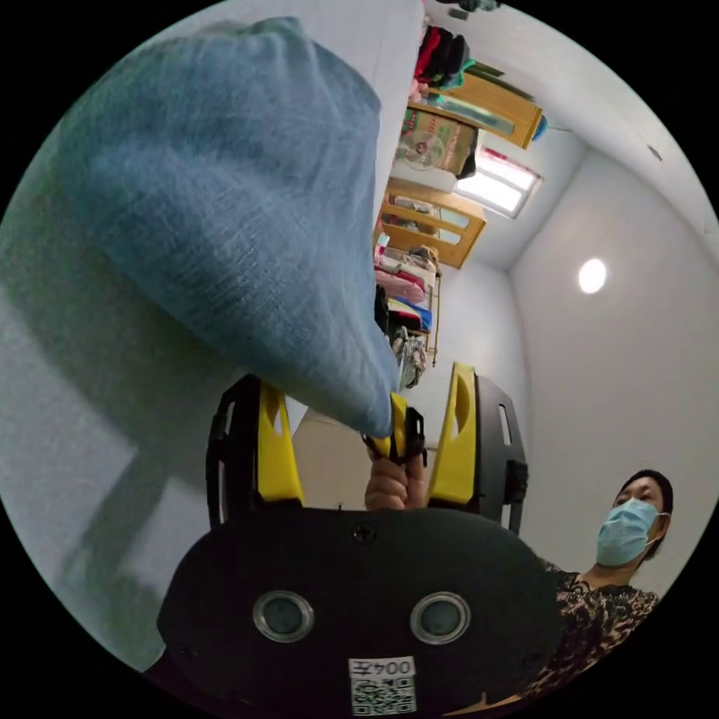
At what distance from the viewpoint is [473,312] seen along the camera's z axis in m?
2.714

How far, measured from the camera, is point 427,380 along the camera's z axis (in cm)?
227.4

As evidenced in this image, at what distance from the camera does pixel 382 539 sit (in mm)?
43

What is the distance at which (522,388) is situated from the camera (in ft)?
7.798

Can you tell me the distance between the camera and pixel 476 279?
2.996 m

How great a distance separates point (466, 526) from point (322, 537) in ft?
0.126

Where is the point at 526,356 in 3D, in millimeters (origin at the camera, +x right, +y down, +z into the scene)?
(2405, -53, 2578)

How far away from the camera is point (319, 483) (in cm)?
175.7

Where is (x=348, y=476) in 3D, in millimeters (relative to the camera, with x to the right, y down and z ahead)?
(-104, 1065, 1822)

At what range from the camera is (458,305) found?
2718mm

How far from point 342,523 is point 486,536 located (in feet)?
0.132

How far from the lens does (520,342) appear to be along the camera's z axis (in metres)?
2.654

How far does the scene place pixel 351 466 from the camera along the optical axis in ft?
6.097

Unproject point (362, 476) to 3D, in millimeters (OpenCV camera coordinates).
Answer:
(30, 1079, 1832)
